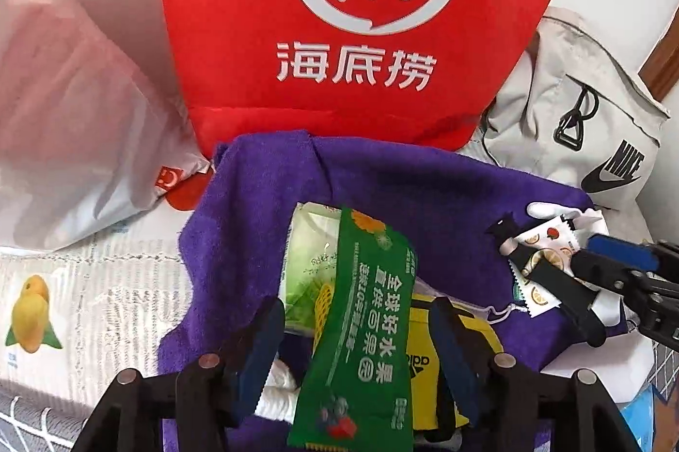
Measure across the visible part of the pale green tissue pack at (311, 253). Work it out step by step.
Actual size ≈ 7.4 cm
Opposite edges: (299, 334), (319, 204)
Size in pixels = sqrt((319 - 299)^2 + (334 - 204)^2) = 132 px
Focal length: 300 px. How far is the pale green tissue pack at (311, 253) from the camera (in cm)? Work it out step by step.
Depth = focal length * actual size / size in pixels = 300 * 7.4 / 132 = 16.8 cm
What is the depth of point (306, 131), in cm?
19.4
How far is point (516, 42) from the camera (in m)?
0.15
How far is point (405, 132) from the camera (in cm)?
21.4
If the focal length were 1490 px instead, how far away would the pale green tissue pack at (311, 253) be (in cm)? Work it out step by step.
Depth = focal length * actual size / size in pixels = 1490 * 7.4 / 132 = 83.5 cm
